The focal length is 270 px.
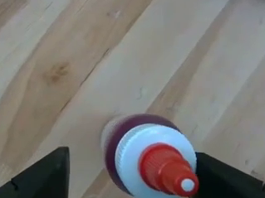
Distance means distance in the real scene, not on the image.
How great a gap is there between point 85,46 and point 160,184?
0.413ft

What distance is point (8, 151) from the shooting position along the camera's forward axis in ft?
0.562

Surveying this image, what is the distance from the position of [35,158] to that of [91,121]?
0.046 meters

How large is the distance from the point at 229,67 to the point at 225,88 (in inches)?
0.62

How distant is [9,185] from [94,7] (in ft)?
0.472

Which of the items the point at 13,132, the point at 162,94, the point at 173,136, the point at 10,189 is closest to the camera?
the point at 10,189

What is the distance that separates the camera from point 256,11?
0.682ft

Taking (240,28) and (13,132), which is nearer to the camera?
(13,132)

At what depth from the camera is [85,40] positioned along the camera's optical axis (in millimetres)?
182

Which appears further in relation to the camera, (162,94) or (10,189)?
(162,94)

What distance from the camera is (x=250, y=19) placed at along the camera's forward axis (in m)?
0.207

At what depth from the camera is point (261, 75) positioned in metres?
0.209

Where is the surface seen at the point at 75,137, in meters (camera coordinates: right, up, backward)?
(-0.040, -0.027, -0.181)

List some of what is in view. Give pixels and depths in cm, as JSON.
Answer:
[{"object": "red-tipped food coloring bottle", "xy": [147, 161], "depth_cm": 8.7}]

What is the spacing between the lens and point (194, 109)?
0.199 metres

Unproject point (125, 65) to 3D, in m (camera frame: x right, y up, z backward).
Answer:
(-0.006, 0.023, -0.188)

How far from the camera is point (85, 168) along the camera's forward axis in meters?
0.182

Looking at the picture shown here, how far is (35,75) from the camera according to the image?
0.574 ft
